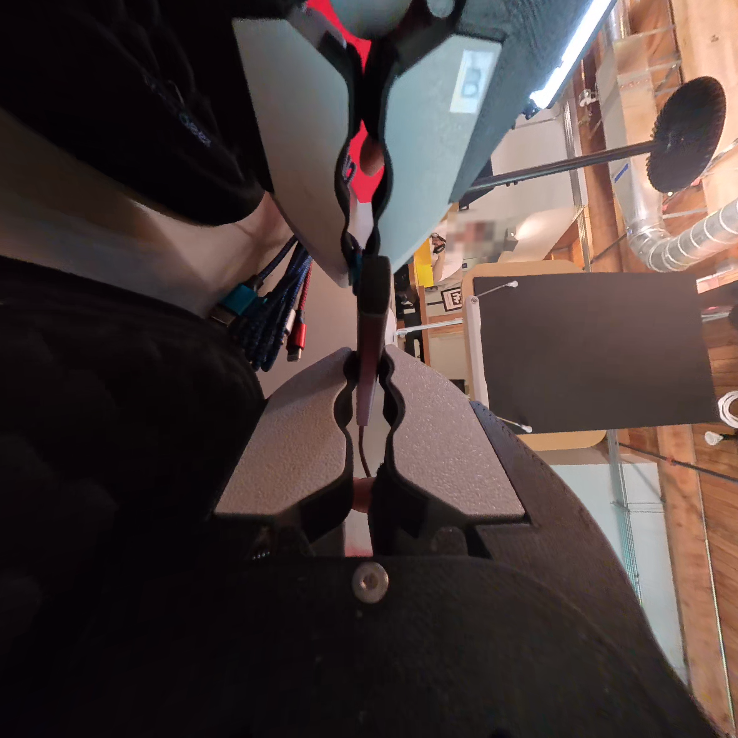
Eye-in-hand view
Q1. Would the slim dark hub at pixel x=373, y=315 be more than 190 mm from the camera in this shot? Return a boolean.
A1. false

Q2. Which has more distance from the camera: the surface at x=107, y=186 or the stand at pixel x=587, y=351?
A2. the stand at pixel x=587, y=351

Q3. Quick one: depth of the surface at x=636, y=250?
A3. approx. 2841 mm

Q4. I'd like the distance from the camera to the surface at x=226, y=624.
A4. approx. 45 mm

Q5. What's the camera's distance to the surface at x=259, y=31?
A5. approx. 73 mm

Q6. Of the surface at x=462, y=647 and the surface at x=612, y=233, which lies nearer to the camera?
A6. the surface at x=462, y=647

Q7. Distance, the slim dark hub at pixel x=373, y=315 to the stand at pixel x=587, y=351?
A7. approx. 619 mm

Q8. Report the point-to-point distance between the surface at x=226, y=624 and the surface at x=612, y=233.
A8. approx. 5673 mm

